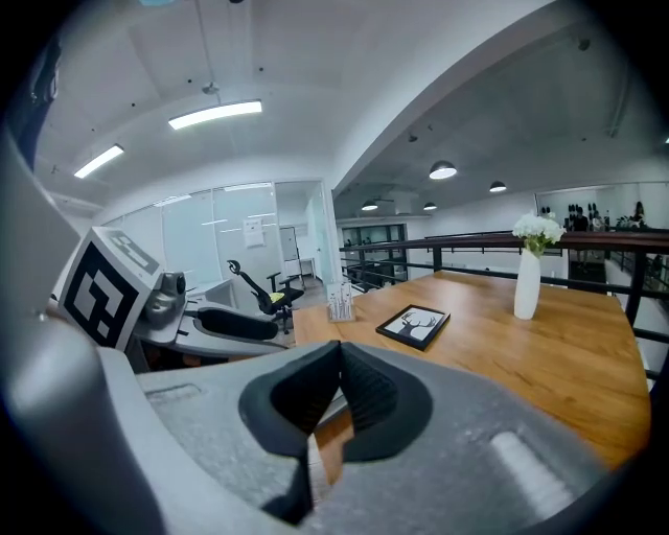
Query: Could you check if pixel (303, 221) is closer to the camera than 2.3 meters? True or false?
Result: False
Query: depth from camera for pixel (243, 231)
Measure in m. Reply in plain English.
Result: Roughly 2.52 meters.
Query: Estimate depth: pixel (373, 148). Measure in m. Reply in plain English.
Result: Around 1.67 meters.
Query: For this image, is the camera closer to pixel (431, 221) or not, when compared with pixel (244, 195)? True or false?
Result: False
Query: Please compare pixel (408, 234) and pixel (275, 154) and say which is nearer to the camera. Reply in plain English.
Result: Should be pixel (275, 154).
